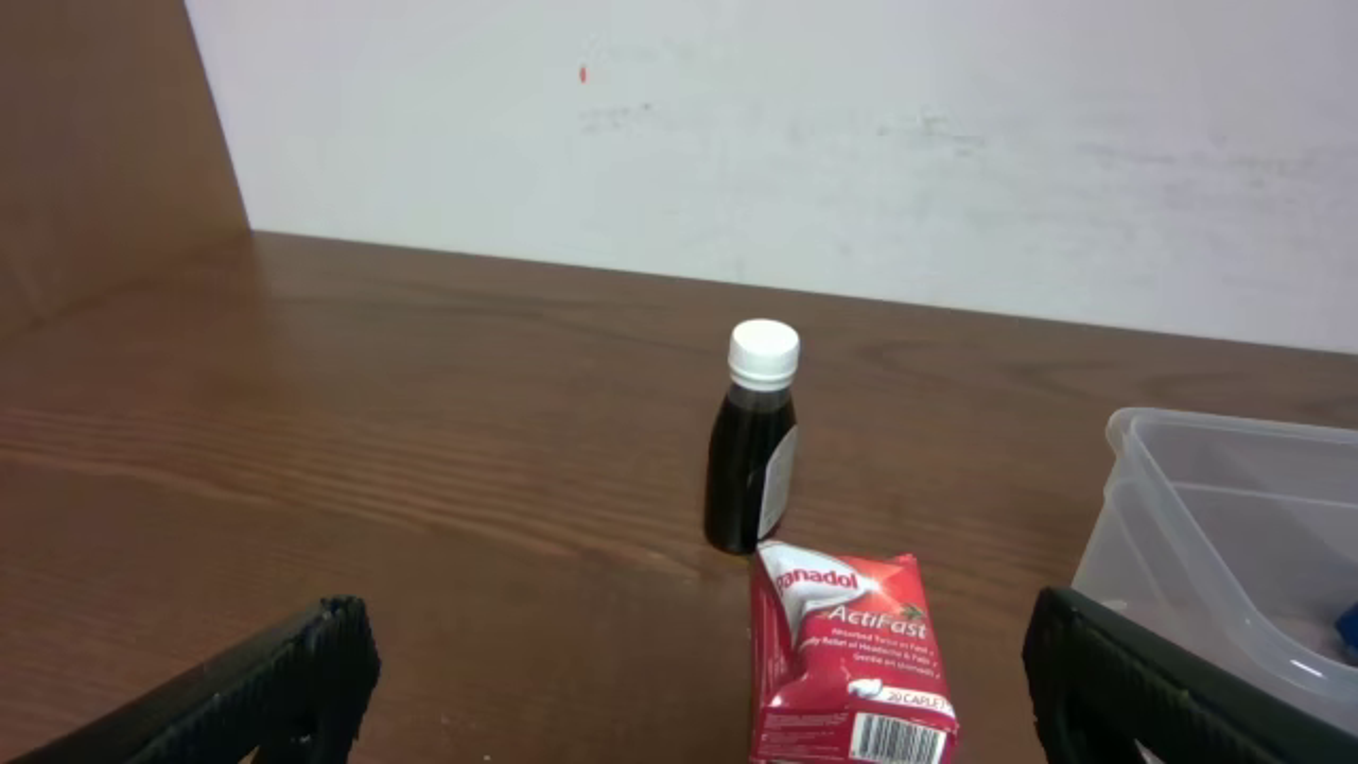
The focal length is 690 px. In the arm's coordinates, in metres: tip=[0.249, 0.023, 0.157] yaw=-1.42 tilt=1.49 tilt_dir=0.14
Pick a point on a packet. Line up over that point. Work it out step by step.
Packet: pixel (851, 688)
Spot straight below the gripper: below the picture
Gap right in the picture ≈ 0.068 m
Gap up in the picture ≈ 0.086 m
Picture right, in the arm's axes = (cos(yaw), sin(yaw)) = (cos(-1.42), sin(-1.42)) = (0.150, -0.989)
Picture up, in the arm's axes = (-sin(yaw), cos(yaw)) = (0.989, 0.150)
Move = gap right × picture right + gap up × picture up = 0.068 × (0.150, -0.989) + 0.086 × (0.989, 0.150) = (0.095, -0.054) m
New position = tip + move = (0.249, 0.023) + (0.095, -0.054) = (0.344, -0.031) m
Length of the move = √(0.095² + (-0.054)²) = 0.109 m
Lined up already (within 0.02 m)? 0.109 ≥ 0.02, so no
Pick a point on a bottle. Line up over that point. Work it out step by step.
Bottle: pixel (752, 446)
Spot straight below the gripper: below the picture
Gap right in the picture ≈ 0.038 m
Gap up in the picture ≈ 0.187 m
Picture right, in the arm's axes = (cos(yaw), sin(yaw)) = (cos(-1.42), sin(-1.42)) = (0.150, -0.989)
Picture up, in the arm's axes = (-sin(yaw), cos(yaw)) = (0.989, 0.150)
Move = gap right × picture right + gap up × picture up = 0.038 × (0.150, -0.989) + 0.187 × (0.989, 0.150) = (0.191, -0.010) m
New position = tip + move = (0.249, 0.023) + (0.191, -0.010) = (0.440, 0.013) m
Length of the move = √(0.191² + (-0.010)²) = 0.191 m
Lined up already (within 0.02 m)? 0.191 ≥ 0.02, so no
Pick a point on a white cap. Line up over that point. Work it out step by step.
White cap: pixel (767, 346)
Spot straight below the gripper: below the picture
Gap right in the picture ≈ 0.039 m
Gap up in the picture ≈ 0.194 m
Picture right, in the arm's axes = (cos(yaw), sin(yaw)) = (cos(-1.42), sin(-1.42)) = (0.150, -0.989)
Picture up, in the arm's axes = (-sin(yaw), cos(yaw)) = (0.989, 0.150)
Move = gap right × picture right + gap up × picture up = 0.039 × (0.150, -0.989) + 0.194 × (0.989, 0.150) = (0.198, -0.009) m
New position = tip + move = (0.249, 0.023) + (0.198, -0.009) = (0.447, 0.014) m
Length of the move = √(0.198² + (-0.009)²) = 0.198 m
Lined up already (within 0.02 m)? 0.198 ≥ 0.02, so no
